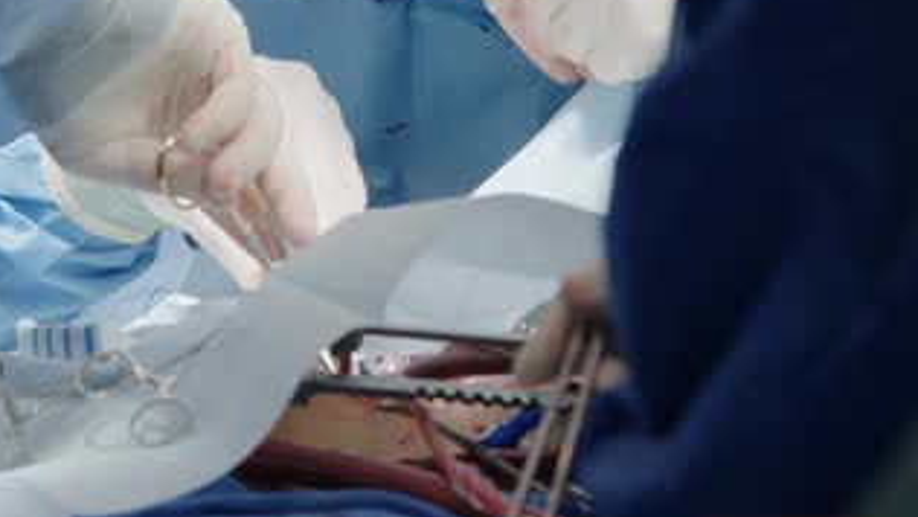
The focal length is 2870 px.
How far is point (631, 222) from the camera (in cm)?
95.2
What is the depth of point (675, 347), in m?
0.96
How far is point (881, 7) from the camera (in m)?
0.91
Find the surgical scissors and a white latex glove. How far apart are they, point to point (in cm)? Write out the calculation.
Surgical scissors: pixel (79, 387), depth: about 137.4 cm
White latex glove: pixel (294, 158), depth: about 166.1 cm
Gap across the image: about 14.6 cm
Depth gap = 166.1 - 137.4 = 28.7 cm
Total distance = sqrt(gap across the image^2 + depth gap^2) = sqrt(14.6^2 + 28.7^2) = 32.2 cm
